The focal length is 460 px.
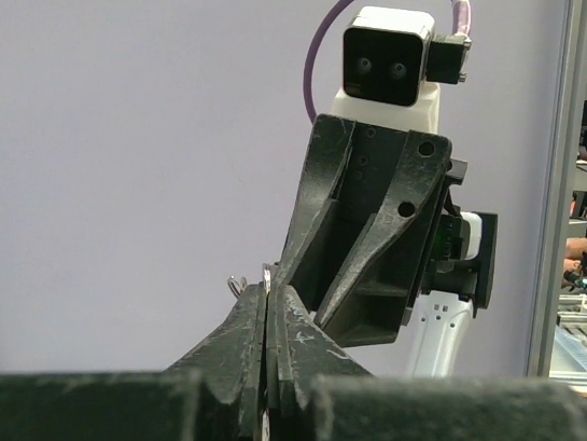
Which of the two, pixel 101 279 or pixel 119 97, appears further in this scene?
pixel 101 279

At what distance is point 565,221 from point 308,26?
49.0 centimetres

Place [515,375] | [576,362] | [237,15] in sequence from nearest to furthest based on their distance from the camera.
[237,15], [515,375], [576,362]

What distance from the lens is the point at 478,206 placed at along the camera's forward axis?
73.9 cm

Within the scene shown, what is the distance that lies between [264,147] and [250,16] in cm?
19.8

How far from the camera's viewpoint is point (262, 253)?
790mm

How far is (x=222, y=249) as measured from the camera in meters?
0.795

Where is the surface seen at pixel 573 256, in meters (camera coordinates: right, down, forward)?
(0.726, 0.093, 1.212)

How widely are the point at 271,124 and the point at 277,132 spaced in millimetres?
15

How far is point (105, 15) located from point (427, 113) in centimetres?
66.8

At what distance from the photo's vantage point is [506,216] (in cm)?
73.8

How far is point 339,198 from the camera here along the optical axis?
240mm

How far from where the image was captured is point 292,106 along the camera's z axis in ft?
2.423

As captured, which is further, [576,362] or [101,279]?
[576,362]

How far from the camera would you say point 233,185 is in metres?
0.772

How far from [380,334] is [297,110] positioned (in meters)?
0.569

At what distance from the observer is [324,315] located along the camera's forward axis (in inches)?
6.77

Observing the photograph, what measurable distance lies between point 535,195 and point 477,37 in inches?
10.08

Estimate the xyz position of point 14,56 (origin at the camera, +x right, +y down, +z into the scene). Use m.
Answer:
(-0.465, -0.273, 0.761)

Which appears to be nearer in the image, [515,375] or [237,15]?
[237,15]

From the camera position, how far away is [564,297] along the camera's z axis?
122.5 cm

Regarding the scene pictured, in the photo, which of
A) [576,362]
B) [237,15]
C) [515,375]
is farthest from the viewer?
[576,362]

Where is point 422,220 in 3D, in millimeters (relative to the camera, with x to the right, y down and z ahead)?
(61, 0, 220)
